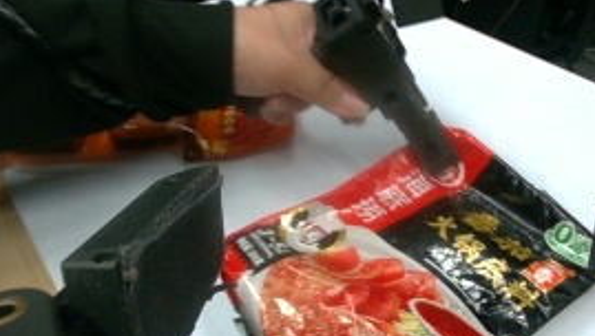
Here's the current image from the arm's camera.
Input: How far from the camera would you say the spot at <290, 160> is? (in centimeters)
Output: 38.7 centimeters
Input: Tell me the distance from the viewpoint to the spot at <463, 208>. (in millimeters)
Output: 301 millimeters
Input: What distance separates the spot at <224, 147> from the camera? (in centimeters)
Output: 39.1 centimeters
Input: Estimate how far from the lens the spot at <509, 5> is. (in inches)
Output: 59.5 inches
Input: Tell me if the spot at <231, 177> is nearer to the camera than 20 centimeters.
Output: No
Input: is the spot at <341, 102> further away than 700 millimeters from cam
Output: No
